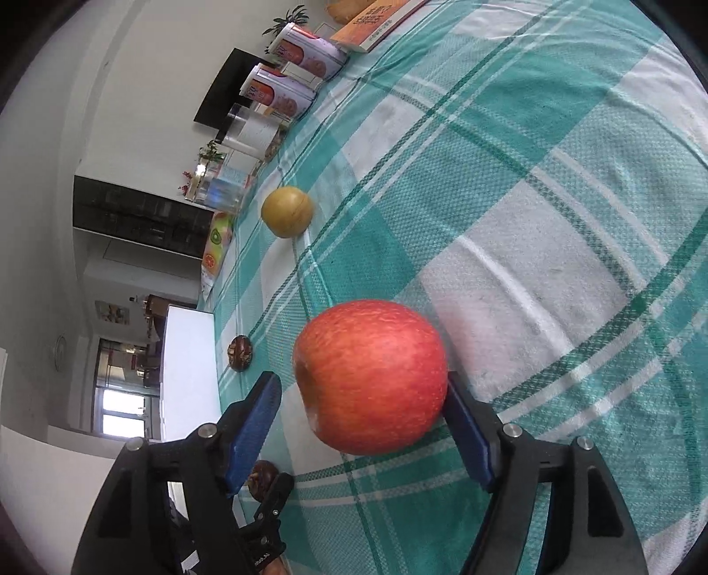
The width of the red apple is 5.7cm.
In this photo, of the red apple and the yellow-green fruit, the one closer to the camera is the red apple.
